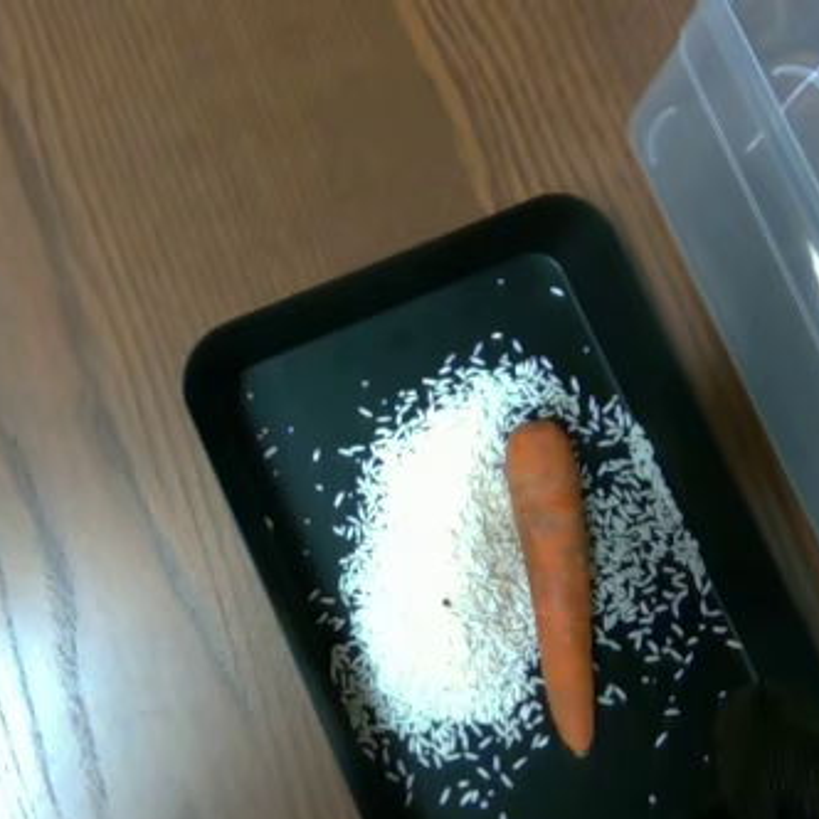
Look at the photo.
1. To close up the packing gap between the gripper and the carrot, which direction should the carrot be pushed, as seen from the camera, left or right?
left
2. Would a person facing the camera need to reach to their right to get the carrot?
no
